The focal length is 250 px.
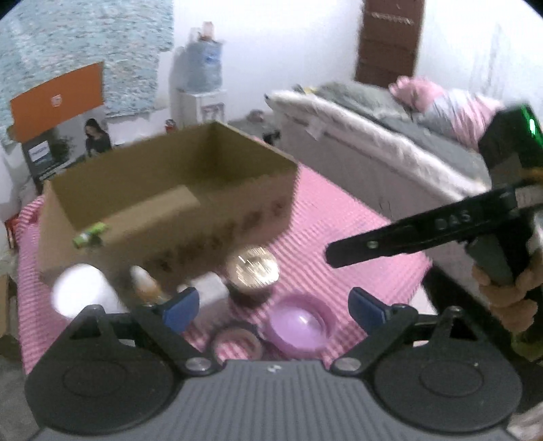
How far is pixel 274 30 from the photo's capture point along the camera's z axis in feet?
5.775

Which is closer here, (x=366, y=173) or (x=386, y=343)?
(x=386, y=343)

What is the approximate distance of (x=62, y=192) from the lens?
0.290m

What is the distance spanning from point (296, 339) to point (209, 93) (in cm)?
182.0

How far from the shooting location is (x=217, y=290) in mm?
238

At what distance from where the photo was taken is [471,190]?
0.460 m

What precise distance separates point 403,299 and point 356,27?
3385 millimetres

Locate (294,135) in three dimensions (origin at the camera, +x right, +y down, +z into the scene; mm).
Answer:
(71, -340, 853)

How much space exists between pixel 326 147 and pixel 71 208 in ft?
2.314

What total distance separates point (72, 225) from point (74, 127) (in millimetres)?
849

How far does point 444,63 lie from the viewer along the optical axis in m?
1.793

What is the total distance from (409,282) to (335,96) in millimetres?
753

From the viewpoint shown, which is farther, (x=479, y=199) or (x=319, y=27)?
(x=319, y=27)

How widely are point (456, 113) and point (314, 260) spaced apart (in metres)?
0.939

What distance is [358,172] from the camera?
27.96 inches

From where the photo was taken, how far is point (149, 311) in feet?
0.311

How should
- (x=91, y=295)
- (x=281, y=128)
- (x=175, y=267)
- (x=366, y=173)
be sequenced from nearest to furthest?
(x=91, y=295), (x=175, y=267), (x=366, y=173), (x=281, y=128)

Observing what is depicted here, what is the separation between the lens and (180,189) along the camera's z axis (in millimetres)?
439

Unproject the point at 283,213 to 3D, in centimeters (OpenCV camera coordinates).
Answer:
(1.3, -2.5, 33.7)

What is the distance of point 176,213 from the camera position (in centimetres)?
22.0

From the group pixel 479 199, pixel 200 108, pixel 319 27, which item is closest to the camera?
pixel 479 199

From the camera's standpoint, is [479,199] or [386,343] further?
[479,199]

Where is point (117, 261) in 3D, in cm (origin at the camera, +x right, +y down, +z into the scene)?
(-14.4, 2.7, 20.2)
